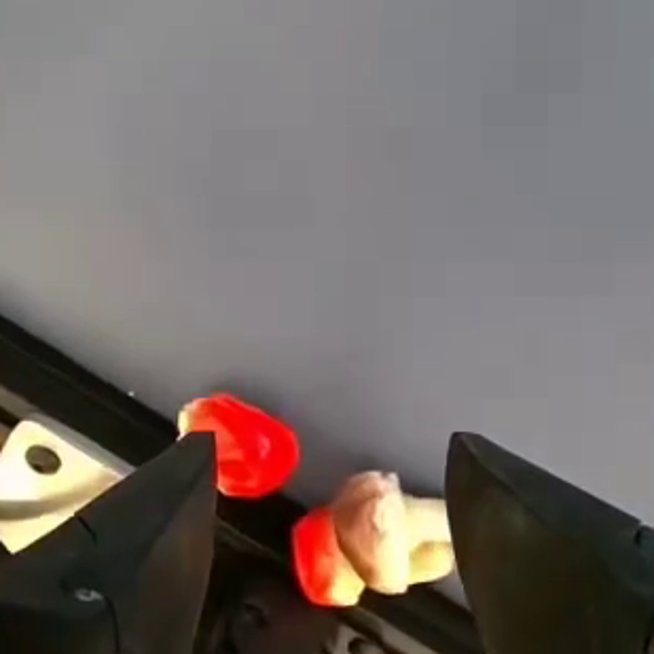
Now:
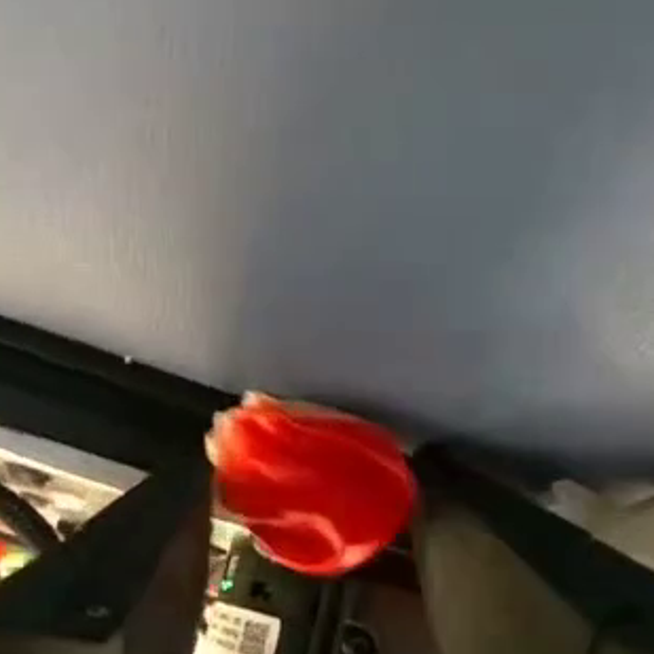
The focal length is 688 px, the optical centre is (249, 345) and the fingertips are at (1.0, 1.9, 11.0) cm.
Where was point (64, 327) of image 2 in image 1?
[81, 355]
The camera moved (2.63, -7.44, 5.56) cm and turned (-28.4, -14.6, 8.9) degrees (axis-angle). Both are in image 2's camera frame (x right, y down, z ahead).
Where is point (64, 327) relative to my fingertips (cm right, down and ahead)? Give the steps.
In image 1: (81, 355)
Lens distortion: small
With the camera's turn undone = (81, 355) rotated by (28.4, 14.6, -8.9) degrees = (229, 7)
Disparity in y = 7 - 327 = -320 px
Pixels from centre = 7 - 345 = -338 px
Depth = (focal length · move down - pixels from centre · move ahead) / disparity = (688 · (-7.44) - (-338) · 5.56) / (-320) = (-5118.72 - (-1879.28)) / (-320) = -3239.44 / (-320) = 10.1 cm
Right of the camera = (x - centre x) · depth / focal length = (64 - 249) · 10.1 / 688 = -2.7 cm
Down from the camera = (y - centre y) · depth / focal length = (327 - 345) · 10.1 / 688 = -0.3 cm
Offset = (right, down, depth) - fingertips = (-2.7, -0.3, 10.1) - (1.0, 1.9, 11.0) = (-3.7, -2.2, -0.9) cm
Would closing now pinch that exact spot? no
